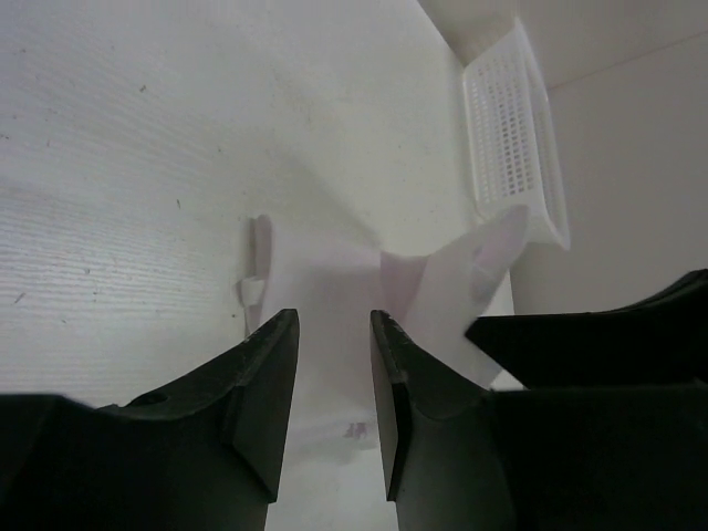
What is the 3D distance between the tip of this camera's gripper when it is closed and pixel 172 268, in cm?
12.5

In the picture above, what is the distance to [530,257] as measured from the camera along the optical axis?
834 mm

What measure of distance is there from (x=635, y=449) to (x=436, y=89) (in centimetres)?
66.4

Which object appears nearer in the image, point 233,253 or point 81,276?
point 81,276

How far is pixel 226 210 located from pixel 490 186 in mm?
510

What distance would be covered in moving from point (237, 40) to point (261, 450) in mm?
296

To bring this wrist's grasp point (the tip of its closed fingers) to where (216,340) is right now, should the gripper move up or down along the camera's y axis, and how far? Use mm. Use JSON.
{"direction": "down", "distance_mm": 23}

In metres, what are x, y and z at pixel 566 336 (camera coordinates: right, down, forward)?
(0.108, 0.032, 0.210)

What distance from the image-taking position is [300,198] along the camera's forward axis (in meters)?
0.333

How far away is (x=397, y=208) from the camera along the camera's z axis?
463 millimetres

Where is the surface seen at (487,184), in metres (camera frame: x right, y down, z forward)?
(0.223, -0.138, 0.677)

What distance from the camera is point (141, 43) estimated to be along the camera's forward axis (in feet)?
0.785

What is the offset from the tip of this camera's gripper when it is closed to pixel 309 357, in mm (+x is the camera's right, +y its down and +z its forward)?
(-22, 45, 161)

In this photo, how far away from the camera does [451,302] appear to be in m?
0.241

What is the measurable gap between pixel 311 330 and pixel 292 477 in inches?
3.89

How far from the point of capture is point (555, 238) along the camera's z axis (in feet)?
2.289

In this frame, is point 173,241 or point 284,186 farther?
point 284,186

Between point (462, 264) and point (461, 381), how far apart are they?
167 millimetres

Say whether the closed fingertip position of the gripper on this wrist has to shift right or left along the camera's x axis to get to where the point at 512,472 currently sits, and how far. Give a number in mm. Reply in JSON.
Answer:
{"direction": "right", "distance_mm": 18}

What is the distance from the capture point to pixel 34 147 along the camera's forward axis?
7.42 inches

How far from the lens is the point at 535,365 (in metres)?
0.215

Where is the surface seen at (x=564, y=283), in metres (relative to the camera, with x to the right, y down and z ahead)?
(0.403, 0.022, 0.790)

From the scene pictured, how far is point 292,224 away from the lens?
0.321m

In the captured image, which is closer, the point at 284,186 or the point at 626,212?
the point at 284,186

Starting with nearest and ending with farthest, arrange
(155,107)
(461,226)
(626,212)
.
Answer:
(155,107) < (461,226) < (626,212)

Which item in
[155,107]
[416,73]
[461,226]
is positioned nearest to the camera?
[155,107]

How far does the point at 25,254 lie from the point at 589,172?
86.9 cm
